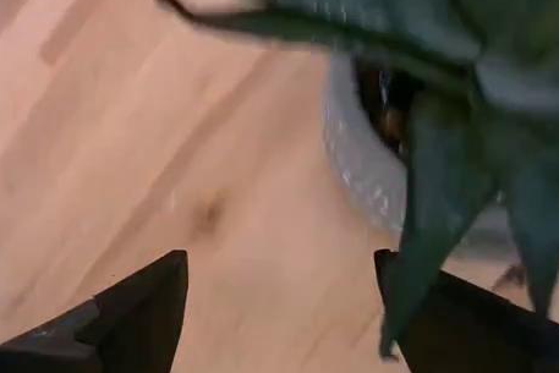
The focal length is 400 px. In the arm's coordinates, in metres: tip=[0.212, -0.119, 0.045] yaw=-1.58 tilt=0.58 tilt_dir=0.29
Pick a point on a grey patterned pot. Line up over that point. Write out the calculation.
Grey patterned pot: pixel (377, 199)
Where the gripper would land: (286, 269)
Offset right in the image ≈ 0.035 m
Offset up in the image ≈ 0.024 m
Image right, in the arm's axes = (cos(yaw), sin(yaw)) = (cos(-1.58), sin(-1.58)) = (-0.009, -1.000)
Image up, in the arm's axes = (-sin(yaw), cos(yaw)) = (1.000, -0.009)
Move = offset right × image right + offset up × image up = 0.035 × (-0.009, -1.000) + 0.024 × (1.000, -0.009) = (0.024, -0.035) m
New position = tip + move = (0.212, -0.119) + (0.024, -0.035) = (0.236, -0.154) m
Distance to move = √(0.024² + (-0.035)²) = 0.042 m
Already lined up (within 0.02 m)? 0.042 ≥ 0.02, so no
